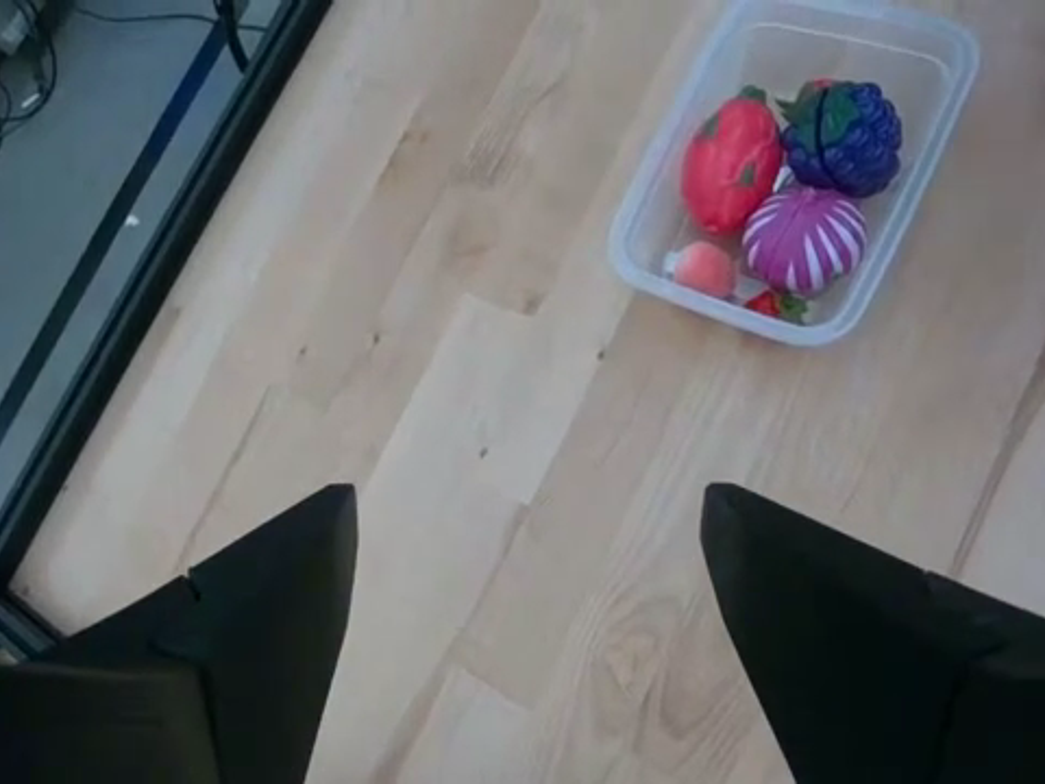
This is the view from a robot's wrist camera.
Is the red fruit at (734, 153) too wide for gripper fingers that max out at 4.2 cm? Answer: yes
Which direction must the red fruit at (734, 153) be moved, horizontally, to be centred in the photograph? Answer: left
